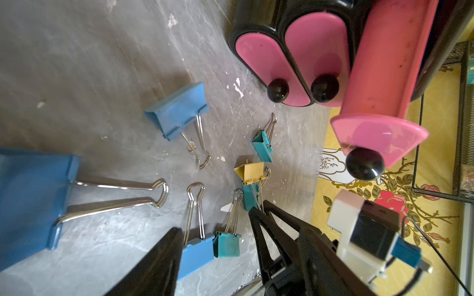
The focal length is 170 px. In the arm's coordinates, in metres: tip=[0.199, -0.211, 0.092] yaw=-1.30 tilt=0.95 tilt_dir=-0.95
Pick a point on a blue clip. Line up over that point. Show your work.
Blue clip: at (196, 253)
Spot straight below the gripper: (160, 192)
Gap right in the picture: about 0.023 m
Gap up in the picture: about -0.066 m
Picture right, in the arm's axes = (cos(yaw), sin(yaw)) = (cos(-1.30), sin(-1.30)) = (0.267, -0.964)
Picture up, in the arm's axes = (-sin(yaw), cos(yaw)) = (0.964, 0.267)
Move = gap right * picture right + gap up * picture up = 0.023 * (0.267, -0.964) + (-0.066) * (0.964, 0.267) = (-0.057, -0.040) m
Target = tip + move = (0.199, -0.211) + (-0.057, -0.040) = (0.142, -0.251) m
Length of the move = sqrt((-0.057)^2 + (-0.040)^2) = 0.070 m
Lined up before moving (within 0.02 m)? 0.070 >= 0.02, so no
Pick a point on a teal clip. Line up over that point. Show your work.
Teal clip: at (227, 246)
Spot straight below the gripper: (160, 192)
Gap right in the picture: about 0.071 m
Gap up in the picture: about -0.091 m
Picture right, in the arm's axes = (cos(yaw), sin(yaw)) = (cos(-1.30), sin(-1.30)) = (0.267, -0.964)
Picture up, in the arm's axes = (-sin(yaw), cos(yaw)) = (0.964, 0.267)
Move = gap right * picture right + gap up * picture up = 0.071 * (0.267, -0.964) + (-0.091) * (0.964, 0.267) = (-0.069, -0.093) m
Target = tip + move = (0.199, -0.211) + (-0.069, -0.093) = (0.130, -0.304) m
Length of the move = sqrt((-0.069)^2 + (-0.093)^2) = 0.116 m
Lined up before moving (within 0.02 m)? 0.116 >= 0.02, so no
